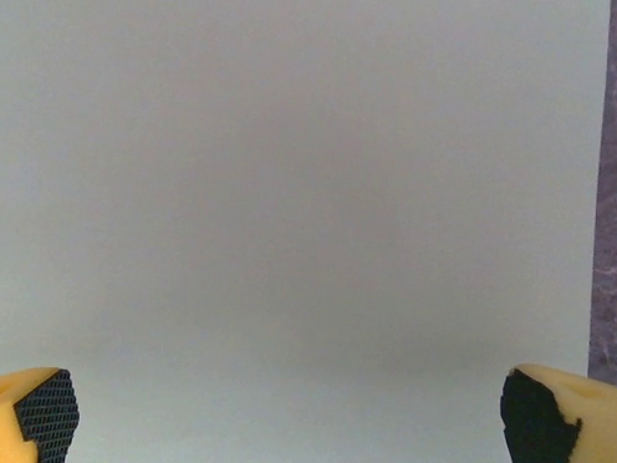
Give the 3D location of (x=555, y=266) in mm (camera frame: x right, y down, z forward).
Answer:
(54, 8, 112)

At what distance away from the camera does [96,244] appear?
0.344ft

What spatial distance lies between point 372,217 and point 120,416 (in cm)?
7.5

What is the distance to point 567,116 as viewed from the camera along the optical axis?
0.106 m

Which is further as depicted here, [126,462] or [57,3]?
[126,462]

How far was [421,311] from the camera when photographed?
0.369 ft

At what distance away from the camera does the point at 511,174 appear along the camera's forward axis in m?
0.108

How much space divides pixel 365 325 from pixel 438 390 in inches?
0.92

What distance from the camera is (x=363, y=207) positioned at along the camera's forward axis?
0.107 meters

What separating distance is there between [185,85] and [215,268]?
4.0 centimetres

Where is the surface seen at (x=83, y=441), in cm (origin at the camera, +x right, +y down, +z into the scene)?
(-5.3, 5.0, 11.4)

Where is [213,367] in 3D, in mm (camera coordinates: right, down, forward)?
(-22, 31, 112)

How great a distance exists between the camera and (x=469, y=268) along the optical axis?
0.364ft

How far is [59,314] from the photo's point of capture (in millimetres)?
107

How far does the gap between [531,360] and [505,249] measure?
0.027 m

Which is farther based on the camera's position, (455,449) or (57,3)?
(455,449)

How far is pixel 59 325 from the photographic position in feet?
0.354

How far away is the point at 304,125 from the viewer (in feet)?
0.337
